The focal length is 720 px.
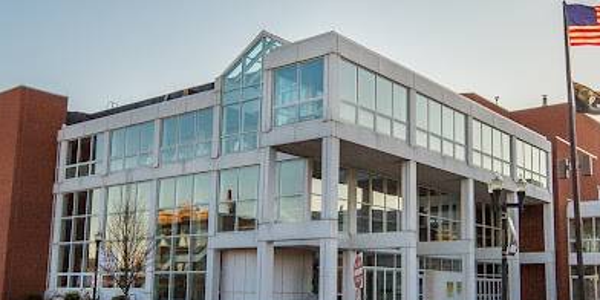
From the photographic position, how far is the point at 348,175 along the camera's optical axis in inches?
1460

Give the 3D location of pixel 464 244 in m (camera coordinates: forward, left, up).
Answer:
(36.36, -8.44, -4.83)

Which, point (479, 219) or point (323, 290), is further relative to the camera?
point (479, 219)

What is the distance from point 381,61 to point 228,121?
10.4m

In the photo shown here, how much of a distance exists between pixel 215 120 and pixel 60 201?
14444 mm

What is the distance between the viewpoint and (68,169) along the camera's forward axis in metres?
49.2

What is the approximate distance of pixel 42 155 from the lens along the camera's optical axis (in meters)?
49.1

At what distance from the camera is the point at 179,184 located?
42.3m

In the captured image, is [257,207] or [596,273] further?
[596,273]

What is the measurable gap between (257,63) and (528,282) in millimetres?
23270

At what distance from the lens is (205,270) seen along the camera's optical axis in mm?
39205

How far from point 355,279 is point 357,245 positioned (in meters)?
17.6

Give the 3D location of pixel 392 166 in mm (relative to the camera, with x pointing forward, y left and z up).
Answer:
(36569, -4738, -818)

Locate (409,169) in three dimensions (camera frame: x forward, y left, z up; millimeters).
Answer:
(34558, -5298, -922)

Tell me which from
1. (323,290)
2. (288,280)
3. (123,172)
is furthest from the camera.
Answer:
(123,172)

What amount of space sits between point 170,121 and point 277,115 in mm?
12612

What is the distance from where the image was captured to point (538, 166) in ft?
154

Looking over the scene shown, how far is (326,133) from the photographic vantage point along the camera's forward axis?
30324 mm

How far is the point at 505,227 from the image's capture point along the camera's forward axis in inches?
769

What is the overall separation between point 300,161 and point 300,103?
3.91m

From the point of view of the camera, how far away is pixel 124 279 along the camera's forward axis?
30728 mm

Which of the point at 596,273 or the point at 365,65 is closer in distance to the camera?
the point at 365,65

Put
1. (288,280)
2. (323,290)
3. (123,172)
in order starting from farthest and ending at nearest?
(123,172) → (288,280) → (323,290)
